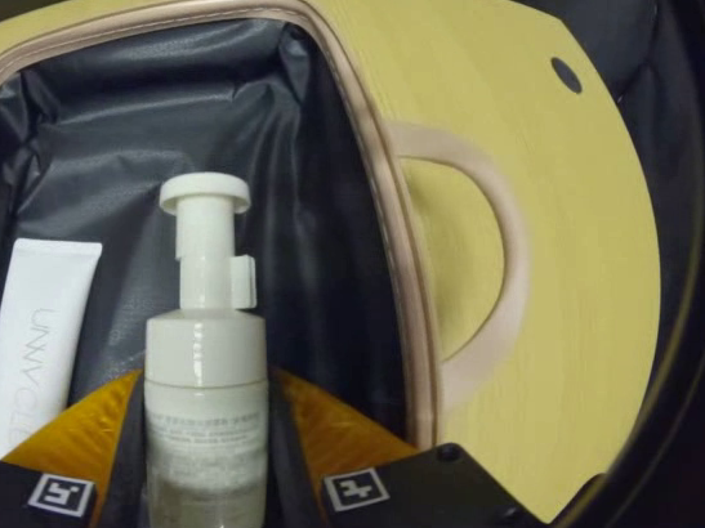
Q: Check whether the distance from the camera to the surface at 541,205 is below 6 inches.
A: No
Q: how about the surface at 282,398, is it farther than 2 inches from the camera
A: Yes
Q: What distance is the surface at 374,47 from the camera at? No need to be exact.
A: 13 inches
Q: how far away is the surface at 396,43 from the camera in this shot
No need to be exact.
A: 13 inches
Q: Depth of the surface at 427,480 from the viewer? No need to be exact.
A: 3 inches
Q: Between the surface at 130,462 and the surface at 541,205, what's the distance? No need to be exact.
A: 13 inches
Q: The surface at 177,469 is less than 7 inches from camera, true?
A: Yes
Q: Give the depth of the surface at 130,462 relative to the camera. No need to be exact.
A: 3 inches
